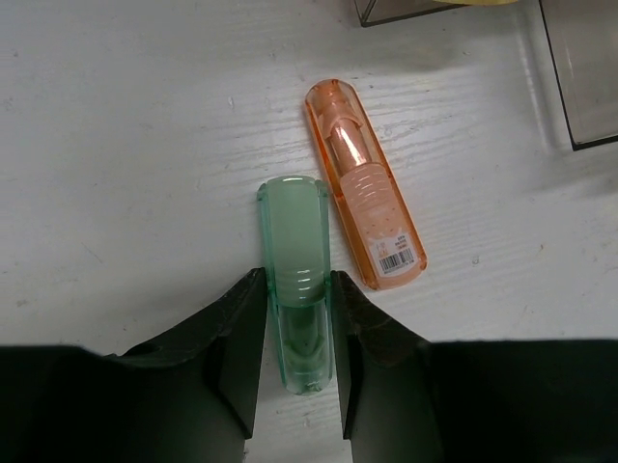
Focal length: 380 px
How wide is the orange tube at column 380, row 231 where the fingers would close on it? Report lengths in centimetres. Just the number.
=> 2.5
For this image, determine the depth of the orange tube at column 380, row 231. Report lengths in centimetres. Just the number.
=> 14.7
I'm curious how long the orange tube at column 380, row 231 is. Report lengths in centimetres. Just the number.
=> 8.6
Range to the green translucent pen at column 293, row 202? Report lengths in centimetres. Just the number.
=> 14.0
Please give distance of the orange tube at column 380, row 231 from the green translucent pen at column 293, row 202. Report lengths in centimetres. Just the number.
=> 3.6
